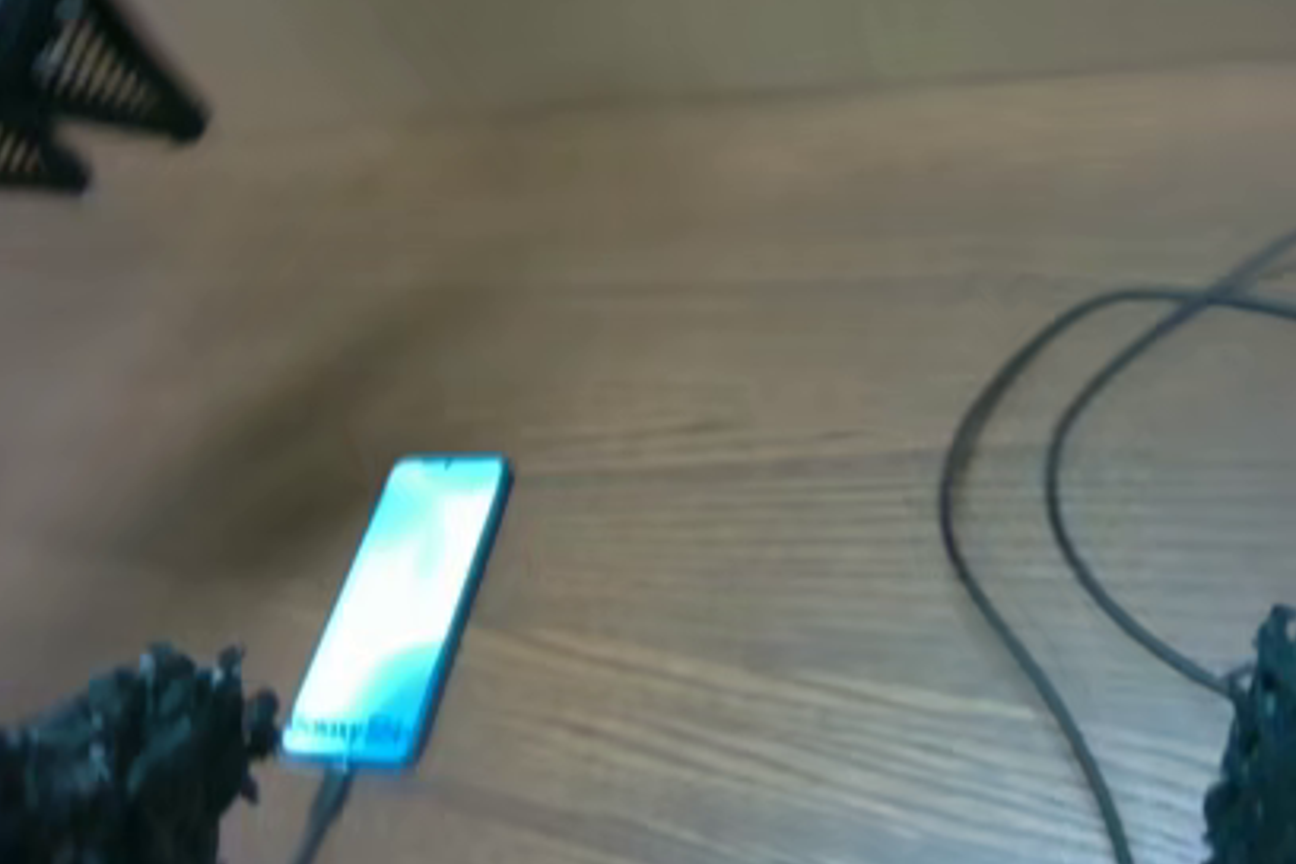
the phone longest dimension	0.159 m
